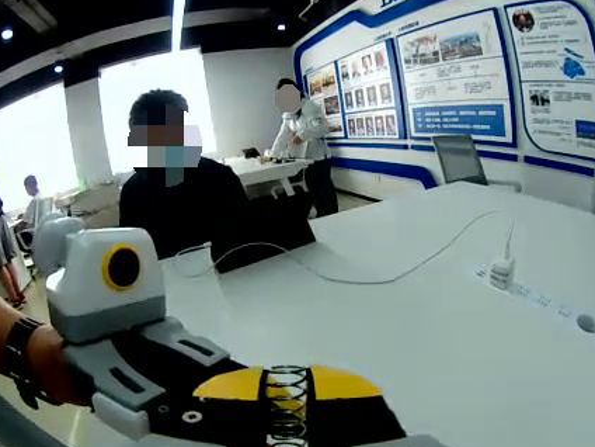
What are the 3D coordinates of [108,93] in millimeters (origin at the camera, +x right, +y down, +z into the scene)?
(-2749, -1928, 3386)

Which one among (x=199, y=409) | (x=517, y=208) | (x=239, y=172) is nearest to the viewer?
(x=199, y=409)

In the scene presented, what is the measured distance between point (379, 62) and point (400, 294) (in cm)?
305.6

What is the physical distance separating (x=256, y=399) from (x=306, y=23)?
15.862 feet

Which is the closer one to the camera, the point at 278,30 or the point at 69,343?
the point at 69,343

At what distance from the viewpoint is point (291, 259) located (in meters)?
0.592

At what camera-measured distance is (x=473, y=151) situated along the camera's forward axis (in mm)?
1819

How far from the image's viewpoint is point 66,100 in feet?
10.148

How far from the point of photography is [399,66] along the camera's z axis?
2.531 metres

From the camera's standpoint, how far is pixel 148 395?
10.2 cm

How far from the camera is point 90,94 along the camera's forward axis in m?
3.255

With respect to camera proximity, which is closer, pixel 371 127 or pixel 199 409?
pixel 199 409

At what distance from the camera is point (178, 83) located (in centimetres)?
384.4

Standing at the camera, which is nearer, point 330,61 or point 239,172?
point 239,172

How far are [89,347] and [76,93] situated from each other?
4.796 m

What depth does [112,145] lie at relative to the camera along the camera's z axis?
11.801 feet

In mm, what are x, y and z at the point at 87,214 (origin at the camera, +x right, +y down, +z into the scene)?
(-3014, -144, 3480)

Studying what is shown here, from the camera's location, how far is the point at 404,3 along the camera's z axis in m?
2.106

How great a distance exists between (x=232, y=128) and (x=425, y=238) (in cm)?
430.3

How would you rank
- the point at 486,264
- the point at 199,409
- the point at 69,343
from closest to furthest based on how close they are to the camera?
1. the point at 199,409
2. the point at 69,343
3. the point at 486,264

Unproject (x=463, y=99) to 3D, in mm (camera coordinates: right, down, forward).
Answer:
(1371, -1021, 1997)

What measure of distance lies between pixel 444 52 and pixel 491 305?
246.6cm

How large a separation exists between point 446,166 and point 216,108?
3.638m
